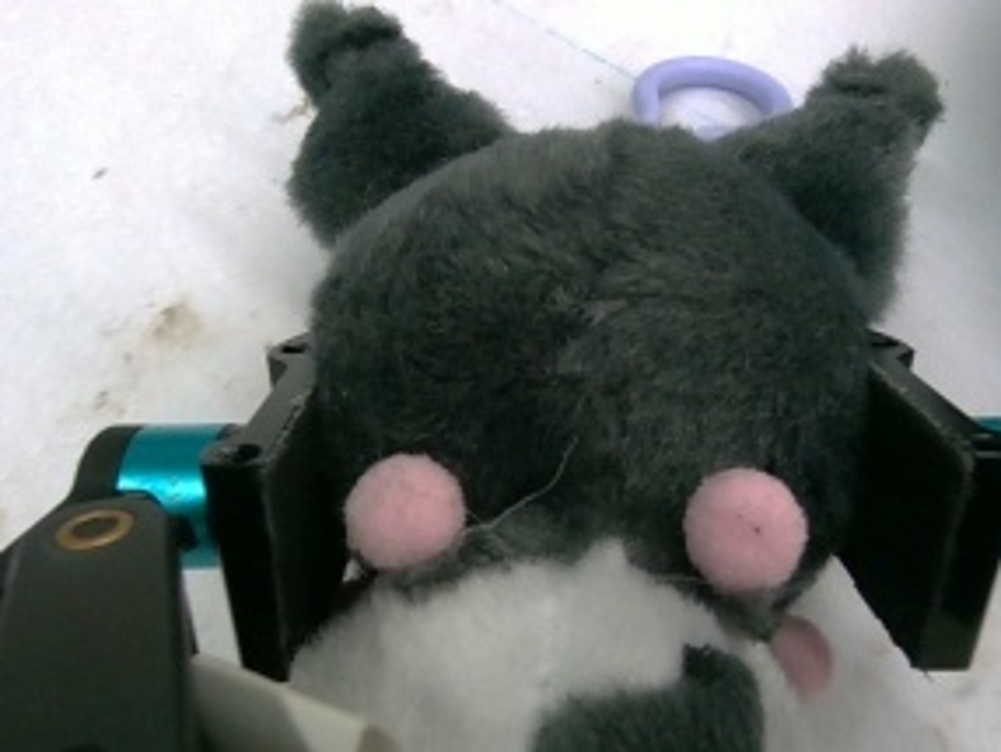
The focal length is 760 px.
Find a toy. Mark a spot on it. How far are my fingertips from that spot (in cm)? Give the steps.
Where the fingertips would meet: at (580, 463), depth ≈ 11.2 cm
Toy: at (600, 295), depth ≈ 7.5 cm
Ahead = object depth - fingertip depth = 7.5 - 11.2 = -3.7 cm
Right of the fingertips ≈ -0.1 cm
Down from the fingertips ≈ -1.9 cm
Total distance = √(ahead² + right² + down²) = √((-3.7)² + (-0.1)² + (-1.9)²) = 4.2 cm
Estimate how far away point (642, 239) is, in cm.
7.6
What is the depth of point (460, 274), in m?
0.08
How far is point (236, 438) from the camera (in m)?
0.08
